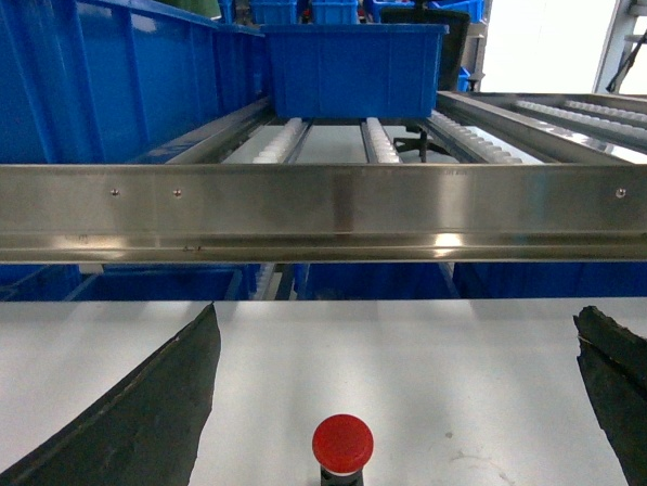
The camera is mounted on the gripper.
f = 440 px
Before approaching the red button, how far must I move horizontally and vertically to be lined up? [inches] Return JSON. Positive means right and down.
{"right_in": -0.6, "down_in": 7.0}
The red button: still ahead of the fingertips after they advance 4.7 inches in the direction they face? Return JSON.
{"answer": false}
